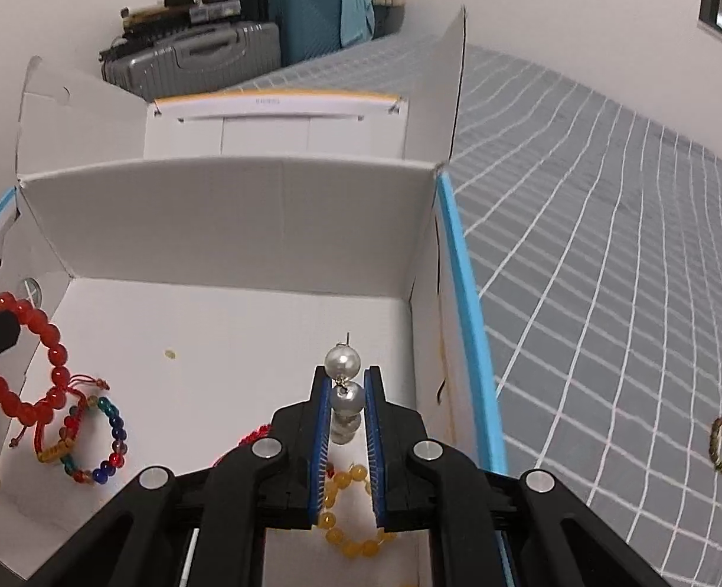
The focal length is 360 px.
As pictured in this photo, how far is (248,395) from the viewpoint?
22.5cm

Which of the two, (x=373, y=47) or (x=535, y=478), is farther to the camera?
(x=373, y=47)

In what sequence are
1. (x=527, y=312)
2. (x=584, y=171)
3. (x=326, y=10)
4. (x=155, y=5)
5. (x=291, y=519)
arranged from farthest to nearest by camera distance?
(x=326, y=10) > (x=155, y=5) > (x=584, y=171) > (x=527, y=312) > (x=291, y=519)

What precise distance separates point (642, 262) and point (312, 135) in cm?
45.1

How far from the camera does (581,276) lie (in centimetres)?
33.5

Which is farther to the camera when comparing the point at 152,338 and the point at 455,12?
the point at 455,12

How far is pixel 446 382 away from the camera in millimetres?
156

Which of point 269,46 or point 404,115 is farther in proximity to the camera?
point 269,46

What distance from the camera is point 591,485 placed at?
0.613 feet

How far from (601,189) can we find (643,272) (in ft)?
0.675

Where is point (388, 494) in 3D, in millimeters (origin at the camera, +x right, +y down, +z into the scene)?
(6, 41, 66)

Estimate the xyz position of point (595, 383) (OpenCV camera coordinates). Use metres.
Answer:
(0.190, 0.073, 0.243)

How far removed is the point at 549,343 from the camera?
10.59 inches

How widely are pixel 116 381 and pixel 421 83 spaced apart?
0.381 metres

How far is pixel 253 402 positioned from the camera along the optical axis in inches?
8.74

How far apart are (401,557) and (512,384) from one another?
142 millimetres

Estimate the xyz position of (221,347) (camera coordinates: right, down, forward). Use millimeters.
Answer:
(-100, 39, 246)

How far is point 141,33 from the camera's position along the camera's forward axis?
23.20 inches

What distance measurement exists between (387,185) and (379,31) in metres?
1.198

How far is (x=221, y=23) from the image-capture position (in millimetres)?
700

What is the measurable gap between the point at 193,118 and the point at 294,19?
2.103ft

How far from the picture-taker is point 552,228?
0.391m

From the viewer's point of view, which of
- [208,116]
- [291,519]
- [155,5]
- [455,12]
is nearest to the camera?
[291,519]
